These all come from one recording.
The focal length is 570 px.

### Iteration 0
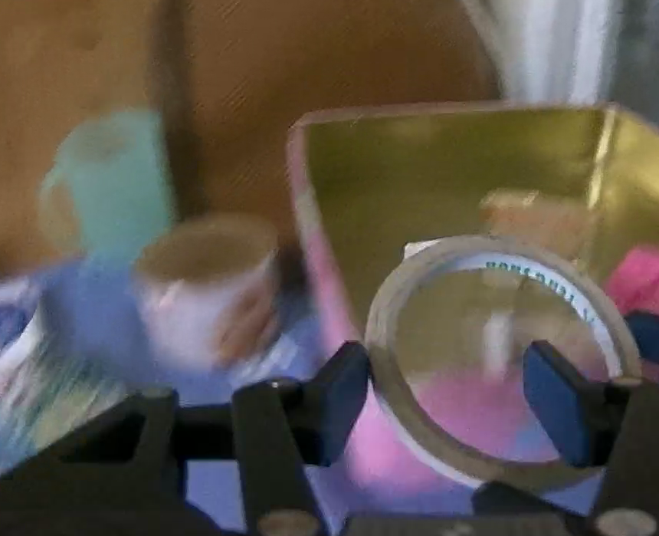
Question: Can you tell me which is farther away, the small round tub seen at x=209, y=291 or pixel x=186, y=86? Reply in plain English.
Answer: Looking at the small round tub seen at x=209, y=291 and pixel x=186, y=86, the one further back is pixel x=186, y=86.

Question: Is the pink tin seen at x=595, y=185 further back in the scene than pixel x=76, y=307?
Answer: Yes

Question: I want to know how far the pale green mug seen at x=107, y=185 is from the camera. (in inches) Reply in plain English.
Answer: The pale green mug seen at x=107, y=185 lies at roughly 15.9 inches from the camera.


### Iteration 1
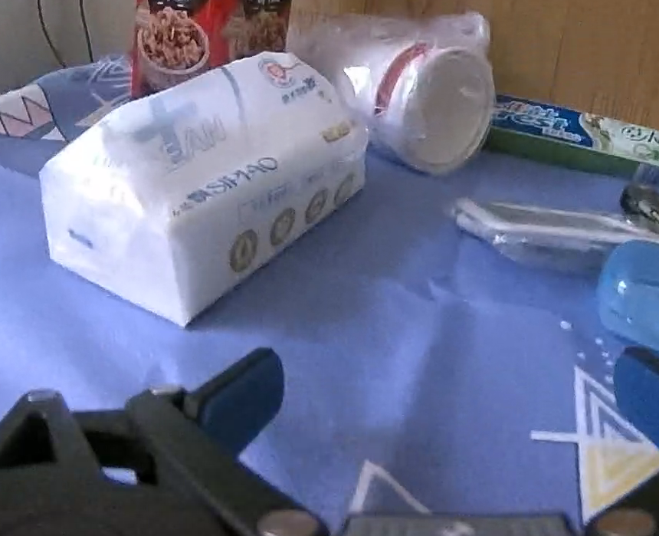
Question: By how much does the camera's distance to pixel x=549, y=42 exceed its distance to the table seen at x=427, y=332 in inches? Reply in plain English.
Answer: Taking the table seen at x=427, y=332 as the reference, pixel x=549, y=42 is farther away by 8.5 inches.

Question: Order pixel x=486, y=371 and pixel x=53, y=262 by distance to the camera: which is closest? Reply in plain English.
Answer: In the comparison between pixel x=486, y=371 and pixel x=53, y=262, the closer to the camera is pixel x=486, y=371.

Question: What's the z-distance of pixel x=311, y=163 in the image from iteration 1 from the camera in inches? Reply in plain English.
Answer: Pixel x=311, y=163 in the image from iteration 1 is at a depth of 9.9 inches.

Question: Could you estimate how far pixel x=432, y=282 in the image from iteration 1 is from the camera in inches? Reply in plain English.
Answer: The range from the camera to pixel x=432, y=282 in the image from iteration 1 is 9.8 inches.


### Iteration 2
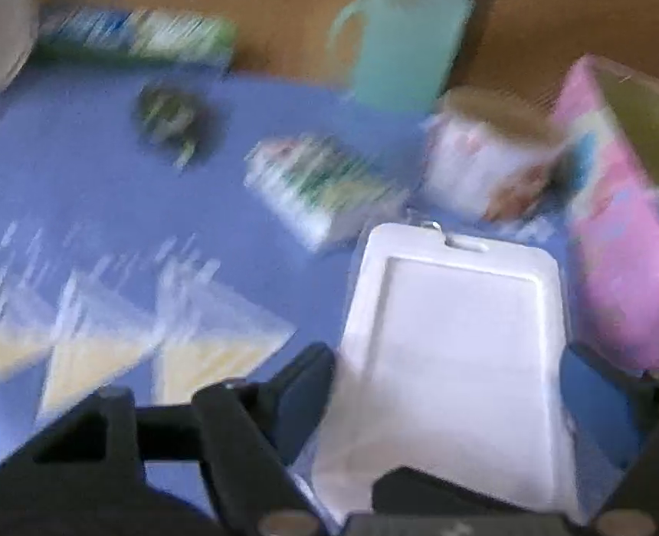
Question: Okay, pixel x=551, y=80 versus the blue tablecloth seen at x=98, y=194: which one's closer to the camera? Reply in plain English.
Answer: Comparing how far pixel x=551, y=80 and the blue tablecloth seen at x=98, y=194 are from the camera, the nearer is the blue tablecloth seen at x=98, y=194.

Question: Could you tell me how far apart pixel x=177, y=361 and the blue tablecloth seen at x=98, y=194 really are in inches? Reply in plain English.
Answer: The straight-line distance between pixel x=177, y=361 and the blue tablecloth seen at x=98, y=194 is 4.8 inches.


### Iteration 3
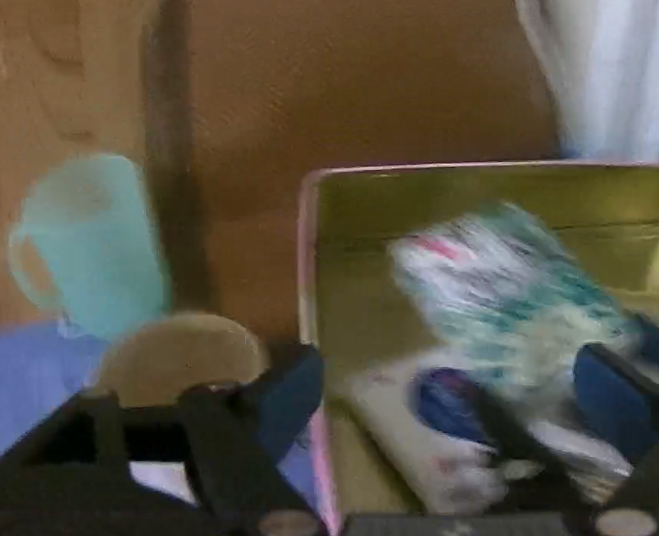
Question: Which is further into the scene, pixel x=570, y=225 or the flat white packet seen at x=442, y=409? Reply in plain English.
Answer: Seen from the camera, of pixel x=570, y=225 and the flat white packet seen at x=442, y=409 the further one is pixel x=570, y=225.

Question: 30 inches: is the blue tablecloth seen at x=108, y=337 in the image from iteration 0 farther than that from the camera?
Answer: No

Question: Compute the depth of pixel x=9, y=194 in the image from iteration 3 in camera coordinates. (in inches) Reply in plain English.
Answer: In camera coordinates, pixel x=9, y=194 in the image from iteration 3 has a depth of 15.5 inches.

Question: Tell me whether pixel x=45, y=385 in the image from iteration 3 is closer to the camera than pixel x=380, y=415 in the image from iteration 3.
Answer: No

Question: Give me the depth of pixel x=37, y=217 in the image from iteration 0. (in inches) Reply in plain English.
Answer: Pixel x=37, y=217 in the image from iteration 0 is at a depth of 18.6 inches.

